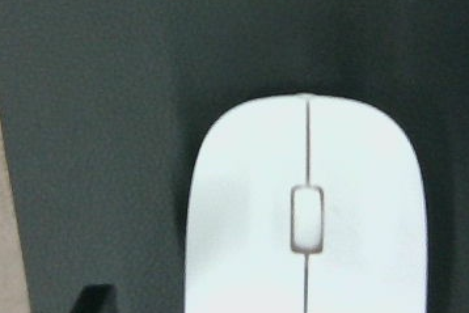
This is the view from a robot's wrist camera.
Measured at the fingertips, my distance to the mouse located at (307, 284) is 0.018 meters.
